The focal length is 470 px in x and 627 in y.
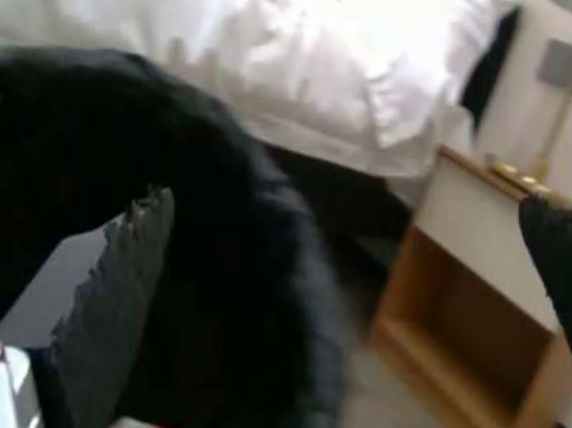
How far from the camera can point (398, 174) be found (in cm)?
105.7

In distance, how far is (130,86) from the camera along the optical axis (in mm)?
305

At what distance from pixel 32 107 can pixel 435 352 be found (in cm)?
108.8

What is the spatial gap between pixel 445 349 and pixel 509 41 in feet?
2.438

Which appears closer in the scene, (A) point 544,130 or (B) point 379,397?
(B) point 379,397

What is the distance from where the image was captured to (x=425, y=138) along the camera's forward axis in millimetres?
991

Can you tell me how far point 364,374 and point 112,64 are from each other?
0.917 m

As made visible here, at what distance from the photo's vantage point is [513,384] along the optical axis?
1.168m

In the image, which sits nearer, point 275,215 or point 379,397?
point 275,215

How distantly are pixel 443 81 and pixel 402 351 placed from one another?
50.8cm

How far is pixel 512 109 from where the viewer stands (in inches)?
54.55

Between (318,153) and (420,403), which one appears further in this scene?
(420,403)

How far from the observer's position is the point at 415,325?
1.258 meters

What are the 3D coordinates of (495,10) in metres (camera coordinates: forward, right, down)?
(1.348, 0.622, -0.454)

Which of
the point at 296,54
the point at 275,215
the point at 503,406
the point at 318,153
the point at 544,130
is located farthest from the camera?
the point at 544,130

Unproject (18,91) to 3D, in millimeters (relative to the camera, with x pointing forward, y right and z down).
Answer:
(288, -160, -55)

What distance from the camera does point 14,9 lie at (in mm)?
525

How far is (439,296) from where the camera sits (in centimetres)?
132.9

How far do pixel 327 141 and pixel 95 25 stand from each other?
0.478 metres

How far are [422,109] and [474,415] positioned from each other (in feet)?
1.708

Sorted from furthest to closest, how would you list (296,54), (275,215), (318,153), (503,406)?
(503,406), (318,153), (296,54), (275,215)

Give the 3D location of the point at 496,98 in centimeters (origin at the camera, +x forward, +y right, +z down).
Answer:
(142.2, 65.9, -27.1)

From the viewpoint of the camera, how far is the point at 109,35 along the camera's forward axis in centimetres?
59.9
